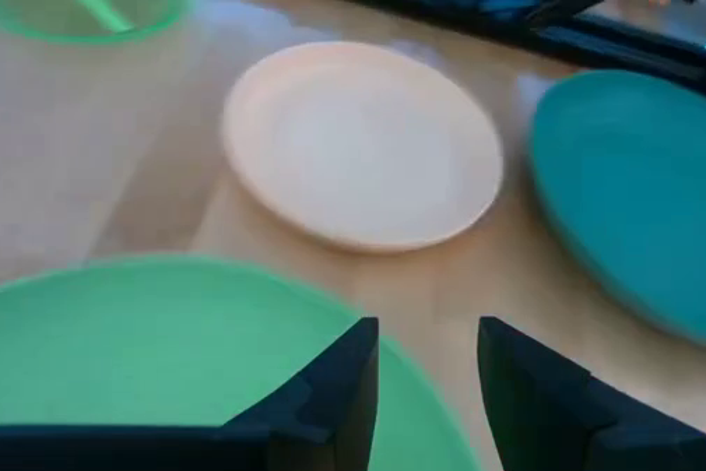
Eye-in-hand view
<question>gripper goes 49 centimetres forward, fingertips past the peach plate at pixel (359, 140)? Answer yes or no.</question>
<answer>yes</answer>
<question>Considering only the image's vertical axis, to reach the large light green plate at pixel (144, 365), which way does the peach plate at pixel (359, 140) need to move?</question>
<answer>down</answer>
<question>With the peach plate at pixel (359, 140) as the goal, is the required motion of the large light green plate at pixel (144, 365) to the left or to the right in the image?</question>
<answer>right</answer>
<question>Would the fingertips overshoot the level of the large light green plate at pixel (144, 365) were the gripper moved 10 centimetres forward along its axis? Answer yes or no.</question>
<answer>yes</answer>
